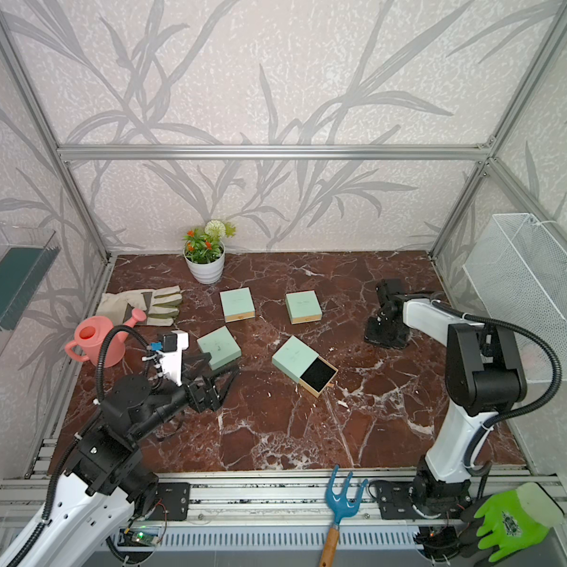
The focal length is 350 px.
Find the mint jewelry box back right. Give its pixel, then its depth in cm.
(304, 307), 105.5 cm
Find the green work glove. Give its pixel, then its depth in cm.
(516, 519), 71.5 cm
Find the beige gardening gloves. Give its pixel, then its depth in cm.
(160, 305), 107.9 cm
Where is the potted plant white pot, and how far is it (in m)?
(211, 272), 1.095 m
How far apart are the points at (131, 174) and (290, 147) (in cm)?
47.5
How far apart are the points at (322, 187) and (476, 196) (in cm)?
46.0
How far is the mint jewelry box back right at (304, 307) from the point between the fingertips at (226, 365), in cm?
43.4
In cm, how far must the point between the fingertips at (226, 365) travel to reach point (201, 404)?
10.2
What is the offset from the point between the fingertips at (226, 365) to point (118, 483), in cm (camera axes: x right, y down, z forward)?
-14.9, 14.3, -15.6
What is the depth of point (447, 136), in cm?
95.1
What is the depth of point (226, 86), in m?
0.853
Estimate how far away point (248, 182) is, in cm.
105.7
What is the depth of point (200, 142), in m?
0.963
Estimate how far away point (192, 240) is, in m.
1.021
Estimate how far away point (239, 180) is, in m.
1.058
